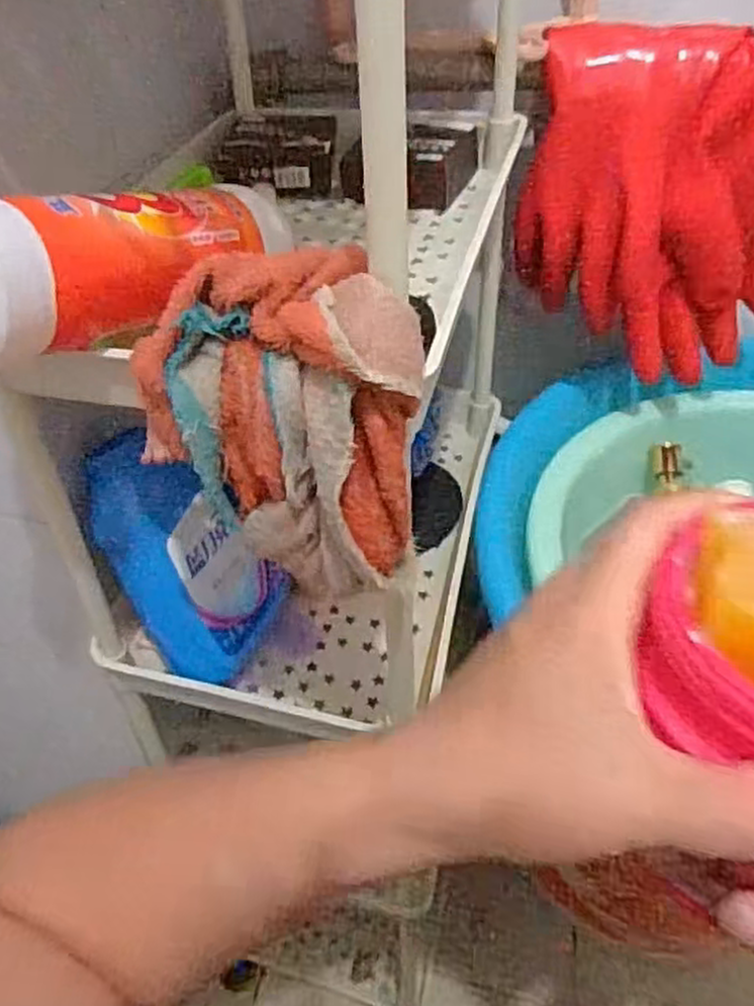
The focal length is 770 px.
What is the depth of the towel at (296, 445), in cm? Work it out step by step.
Opposite edges: (321, 246), (321, 603)
True size ≈ 12.9 cm
Size in pixels = 603 - 246 = 357 px
Depth = focal length × true size / size in pixels = 770 × 12.9 / 357 = 27.8 cm
